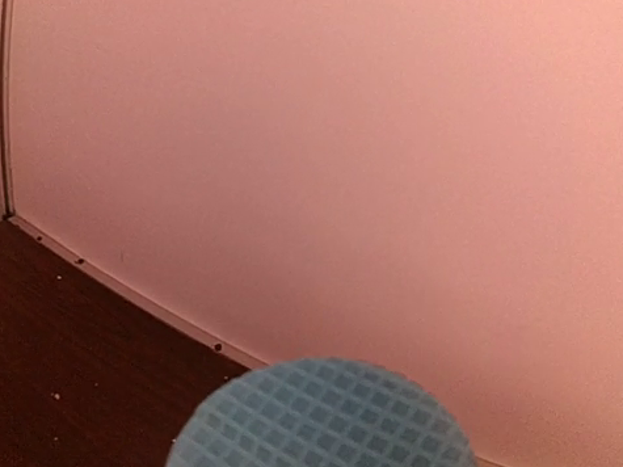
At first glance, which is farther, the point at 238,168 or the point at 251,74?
the point at 238,168

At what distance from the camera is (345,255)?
0.45 m

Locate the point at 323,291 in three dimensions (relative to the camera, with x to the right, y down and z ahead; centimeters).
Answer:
(1.3, 6.3, 47.8)

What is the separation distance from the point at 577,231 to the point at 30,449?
21.90 inches

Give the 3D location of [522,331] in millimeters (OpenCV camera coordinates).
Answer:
(210, 97, 402)

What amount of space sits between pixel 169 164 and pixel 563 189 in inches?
16.48

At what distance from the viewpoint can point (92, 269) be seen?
2.003ft

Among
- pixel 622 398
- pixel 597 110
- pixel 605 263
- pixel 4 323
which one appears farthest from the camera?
pixel 4 323

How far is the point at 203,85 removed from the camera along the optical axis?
449 millimetres

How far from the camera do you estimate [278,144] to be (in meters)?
0.44

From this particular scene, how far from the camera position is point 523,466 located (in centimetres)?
45.2

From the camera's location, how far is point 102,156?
54.3 cm

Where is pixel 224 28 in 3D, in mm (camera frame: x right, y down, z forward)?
(-90, -210, 418)

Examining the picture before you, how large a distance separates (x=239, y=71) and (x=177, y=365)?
0.34m

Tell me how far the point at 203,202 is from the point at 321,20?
0.24 m

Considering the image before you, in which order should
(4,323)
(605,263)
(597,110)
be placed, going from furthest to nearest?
1. (4,323)
2. (605,263)
3. (597,110)

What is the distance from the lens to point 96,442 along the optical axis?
1.226ft

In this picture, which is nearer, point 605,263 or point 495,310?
point 605,263

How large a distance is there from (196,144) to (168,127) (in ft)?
0.14

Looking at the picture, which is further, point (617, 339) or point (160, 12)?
point (160, 12)

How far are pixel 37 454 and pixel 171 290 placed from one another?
283 mm

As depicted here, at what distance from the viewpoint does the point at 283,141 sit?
1.430 feet

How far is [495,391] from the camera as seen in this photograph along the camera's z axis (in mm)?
435
